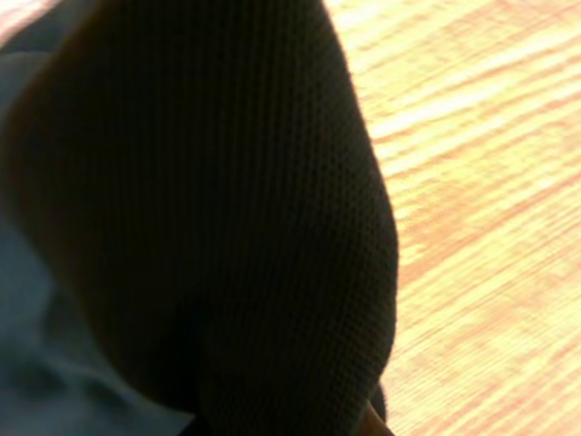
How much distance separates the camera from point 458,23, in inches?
About 6.9 inches.
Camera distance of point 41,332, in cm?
About 15.7 centimetres.
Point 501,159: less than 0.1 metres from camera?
No.
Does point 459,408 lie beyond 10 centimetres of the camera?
Yes.
